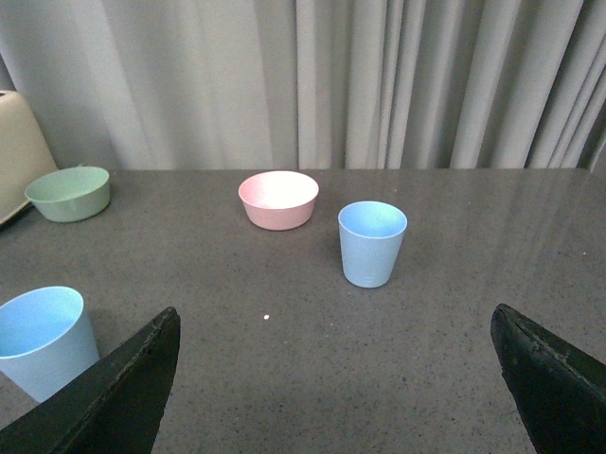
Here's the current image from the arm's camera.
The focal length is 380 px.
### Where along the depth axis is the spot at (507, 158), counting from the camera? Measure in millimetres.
724 mm

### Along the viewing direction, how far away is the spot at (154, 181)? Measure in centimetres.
72.9 cm

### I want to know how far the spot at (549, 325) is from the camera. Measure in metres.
0.406 m

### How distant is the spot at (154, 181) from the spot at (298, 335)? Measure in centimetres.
48.4 cm

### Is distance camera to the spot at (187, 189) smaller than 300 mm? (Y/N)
N

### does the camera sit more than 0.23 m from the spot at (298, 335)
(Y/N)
Y

